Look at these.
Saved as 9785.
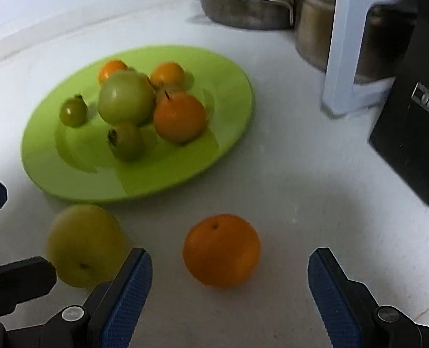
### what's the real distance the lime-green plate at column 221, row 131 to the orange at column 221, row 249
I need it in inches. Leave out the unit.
4.3

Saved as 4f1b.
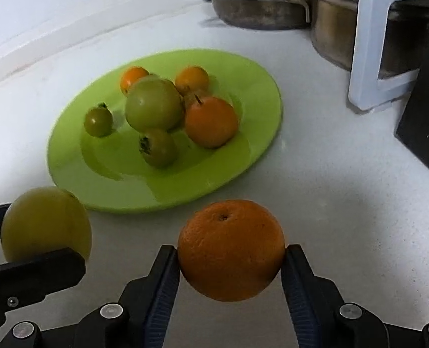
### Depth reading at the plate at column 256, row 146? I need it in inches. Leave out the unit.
8.8

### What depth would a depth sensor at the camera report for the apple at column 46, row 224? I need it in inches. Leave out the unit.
4.7

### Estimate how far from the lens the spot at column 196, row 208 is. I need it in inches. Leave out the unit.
8.6

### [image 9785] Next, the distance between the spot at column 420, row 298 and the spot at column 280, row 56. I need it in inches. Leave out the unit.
11.6

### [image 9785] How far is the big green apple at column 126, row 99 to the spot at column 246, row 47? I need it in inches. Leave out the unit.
7.6

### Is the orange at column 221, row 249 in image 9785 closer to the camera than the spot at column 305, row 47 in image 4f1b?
Yes

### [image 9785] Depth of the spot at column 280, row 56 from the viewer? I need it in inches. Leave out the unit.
13.5

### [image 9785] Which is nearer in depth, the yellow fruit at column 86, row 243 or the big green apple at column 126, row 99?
yellow fruit

